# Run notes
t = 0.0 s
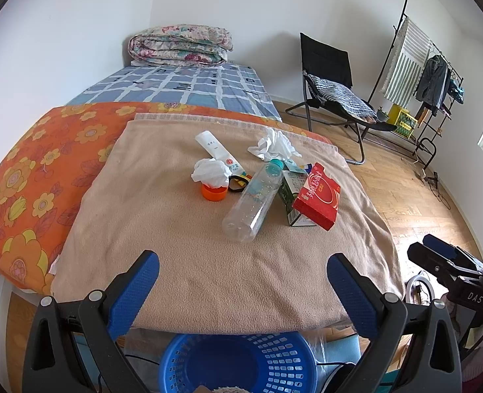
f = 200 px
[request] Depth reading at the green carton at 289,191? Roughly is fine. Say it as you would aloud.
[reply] Three hundred sixty-seven millimetres
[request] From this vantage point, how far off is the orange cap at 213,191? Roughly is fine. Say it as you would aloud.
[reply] Three hundred forty-two millimetres
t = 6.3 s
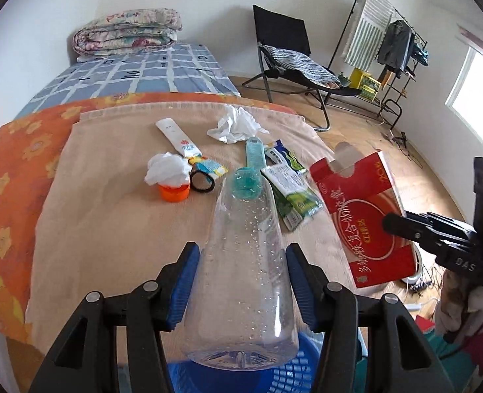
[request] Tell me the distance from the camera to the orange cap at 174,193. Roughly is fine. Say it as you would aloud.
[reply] Two hundred seventy-eight millimetres
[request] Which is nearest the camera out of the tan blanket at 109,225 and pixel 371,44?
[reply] The tan blanket at 109,225
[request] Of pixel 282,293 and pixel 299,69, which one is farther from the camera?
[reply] Pixel 299,69
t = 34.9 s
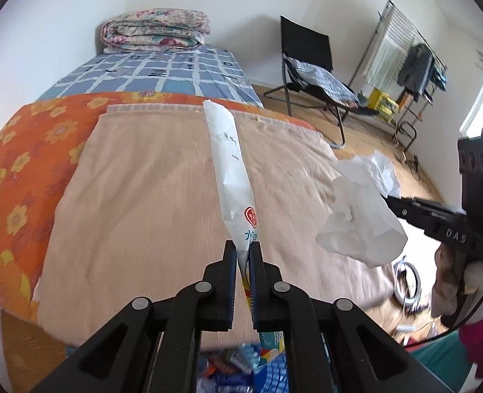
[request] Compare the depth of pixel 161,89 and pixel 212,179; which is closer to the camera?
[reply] Pixel 212,179
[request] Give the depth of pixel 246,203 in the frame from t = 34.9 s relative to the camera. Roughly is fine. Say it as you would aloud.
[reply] One hundred thirty-one millimetres
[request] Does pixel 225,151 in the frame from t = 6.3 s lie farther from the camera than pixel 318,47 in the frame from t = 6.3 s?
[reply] Nope
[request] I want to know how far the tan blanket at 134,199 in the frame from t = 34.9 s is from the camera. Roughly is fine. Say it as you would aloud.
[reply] Two hundred eighty-seven millimetres
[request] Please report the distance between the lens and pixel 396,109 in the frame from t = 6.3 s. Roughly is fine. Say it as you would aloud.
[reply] Two thousand twenty-nine millimetres
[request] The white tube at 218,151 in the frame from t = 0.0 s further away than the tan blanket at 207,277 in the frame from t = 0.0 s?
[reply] Yep
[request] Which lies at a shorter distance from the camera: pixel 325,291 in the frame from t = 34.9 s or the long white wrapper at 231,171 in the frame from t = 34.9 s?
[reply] The long white wrapper at 231,171 in the frame from t = 34.9 s
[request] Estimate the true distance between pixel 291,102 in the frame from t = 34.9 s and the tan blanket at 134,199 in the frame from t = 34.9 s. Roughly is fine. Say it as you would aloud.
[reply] One thousand seven hundred eighty-eight millimetres
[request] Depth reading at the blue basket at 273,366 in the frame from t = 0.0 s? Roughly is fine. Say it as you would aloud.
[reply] Three hundred forty-two millimetres
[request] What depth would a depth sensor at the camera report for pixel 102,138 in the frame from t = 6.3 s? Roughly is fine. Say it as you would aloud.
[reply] Three hundred thirty-four millimetres
